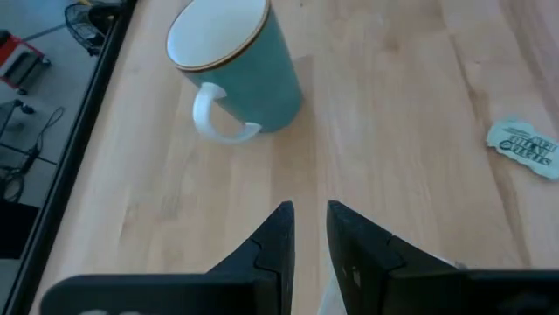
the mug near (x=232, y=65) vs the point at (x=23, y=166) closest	mug near (x=232, y=65)
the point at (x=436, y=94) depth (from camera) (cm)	26
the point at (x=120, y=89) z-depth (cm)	45
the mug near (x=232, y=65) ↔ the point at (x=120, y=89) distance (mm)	332
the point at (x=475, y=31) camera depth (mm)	269
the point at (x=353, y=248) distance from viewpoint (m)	0.08
